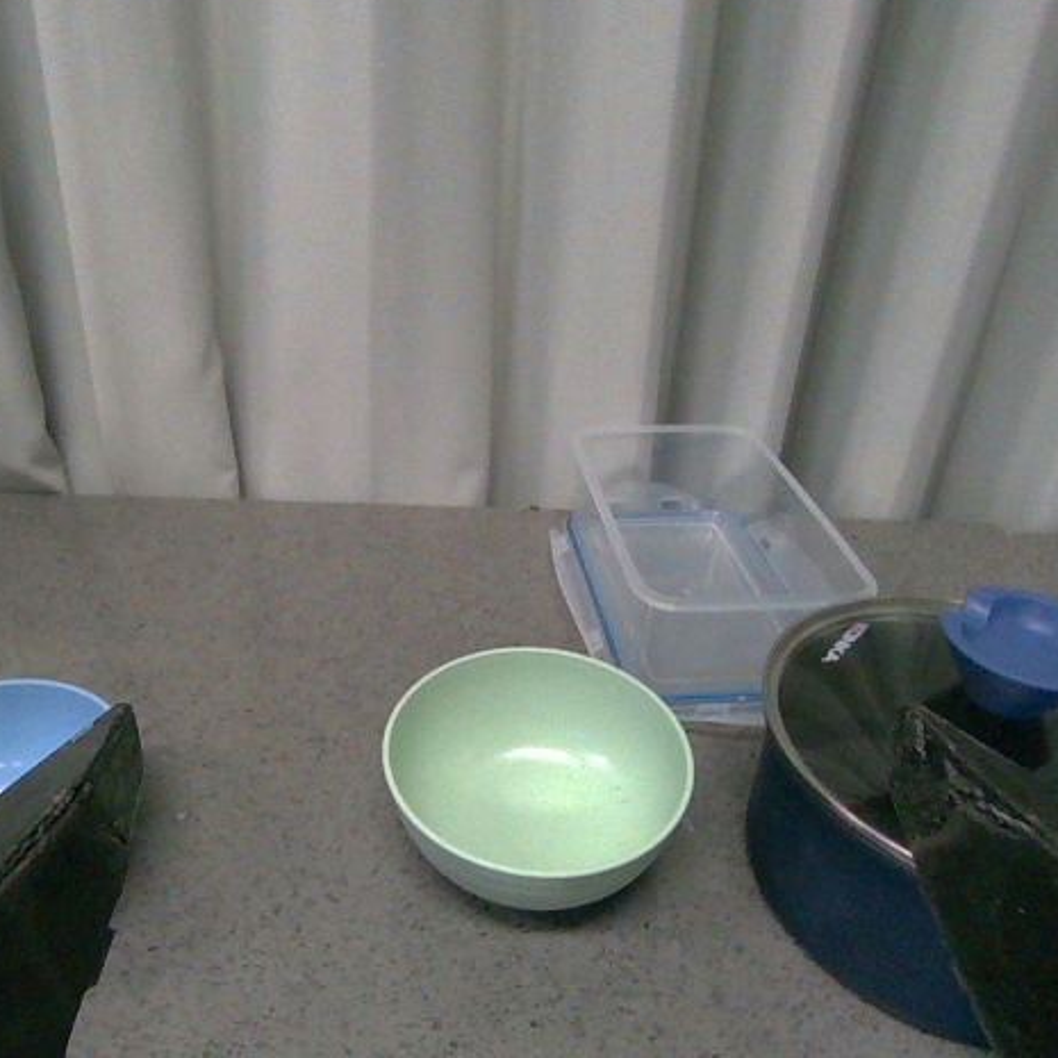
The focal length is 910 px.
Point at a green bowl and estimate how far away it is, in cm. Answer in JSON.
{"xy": [540, 767], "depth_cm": 44.5}
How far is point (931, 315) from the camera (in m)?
0.600
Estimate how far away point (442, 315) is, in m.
0.610
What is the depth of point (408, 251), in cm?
58.5
